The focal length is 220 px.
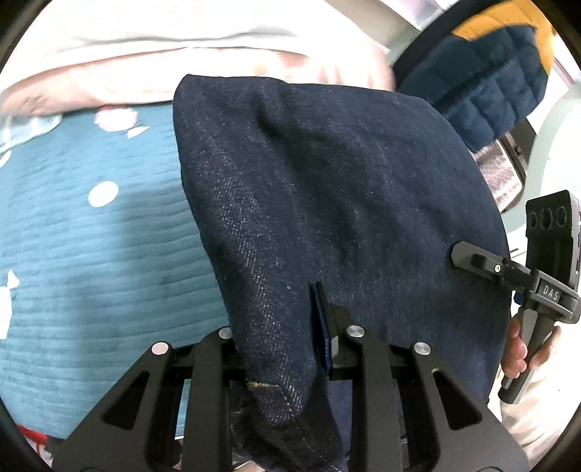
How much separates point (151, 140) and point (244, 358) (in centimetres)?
37.4

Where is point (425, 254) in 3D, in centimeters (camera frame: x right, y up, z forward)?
(9.0, -1.2, 13.0)

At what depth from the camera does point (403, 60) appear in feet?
1.375

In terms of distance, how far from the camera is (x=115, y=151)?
26.2 centimetres

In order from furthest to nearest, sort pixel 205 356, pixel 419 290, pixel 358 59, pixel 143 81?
pixel 358 59 > pixel 143 81 > pixel 419 290 > pixel 205 356

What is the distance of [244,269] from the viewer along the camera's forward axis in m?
0.078

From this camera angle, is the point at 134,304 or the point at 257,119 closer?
the point at 257,119

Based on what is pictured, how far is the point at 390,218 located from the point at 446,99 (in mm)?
505

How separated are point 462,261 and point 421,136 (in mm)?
105

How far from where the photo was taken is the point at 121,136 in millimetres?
274

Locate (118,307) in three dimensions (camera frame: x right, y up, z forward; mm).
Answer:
(-205, -85, 198)

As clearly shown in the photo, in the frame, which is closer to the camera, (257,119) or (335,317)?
(335,317)

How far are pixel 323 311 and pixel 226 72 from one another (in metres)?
0.421

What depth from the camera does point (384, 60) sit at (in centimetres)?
40.5

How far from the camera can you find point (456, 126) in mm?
525

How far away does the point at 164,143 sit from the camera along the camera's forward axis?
11.95 inches

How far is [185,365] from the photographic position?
0.204 ft

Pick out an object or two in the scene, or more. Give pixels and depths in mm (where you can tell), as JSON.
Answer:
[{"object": "dark denim garment", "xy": [327, 189], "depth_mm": 133}, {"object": "teal bedspread", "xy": [91, 254]}]
